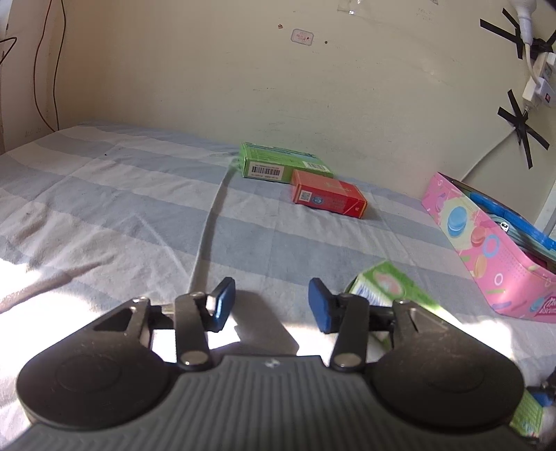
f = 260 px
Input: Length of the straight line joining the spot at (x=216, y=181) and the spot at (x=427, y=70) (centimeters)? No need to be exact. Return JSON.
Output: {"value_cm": 40}
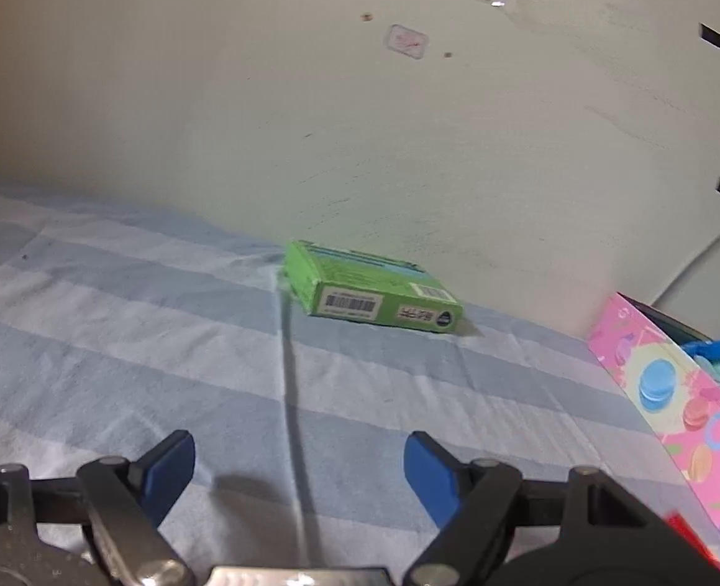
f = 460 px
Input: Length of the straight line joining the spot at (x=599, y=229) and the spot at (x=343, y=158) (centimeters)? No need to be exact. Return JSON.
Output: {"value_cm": 28}
